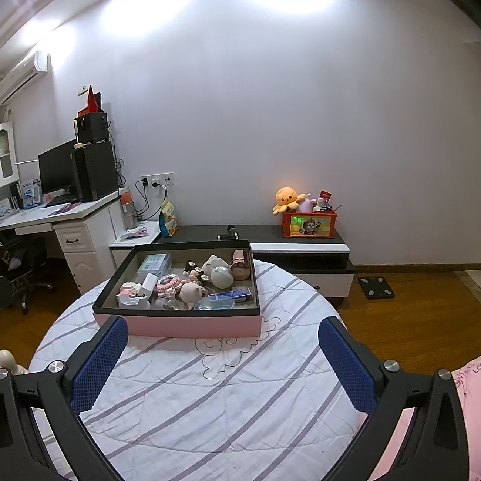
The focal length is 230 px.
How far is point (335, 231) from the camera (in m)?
1.36
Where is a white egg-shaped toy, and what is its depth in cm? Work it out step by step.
Pixel: (221, 275)
Edge pixels: (215, 268), (226, 288)
Size in the image = sqrt((226 - 215)**2 + (288 - 268)**2) = 23 px
Actual size ~ 4.3 cm
Depth = focal length * actual size / size in the image = 230 * 4.3 / 23 = 43.0 cm
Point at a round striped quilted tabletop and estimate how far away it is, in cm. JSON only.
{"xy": [211, 400], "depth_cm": 24.7}
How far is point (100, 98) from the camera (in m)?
1.12
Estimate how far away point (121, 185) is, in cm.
153.6
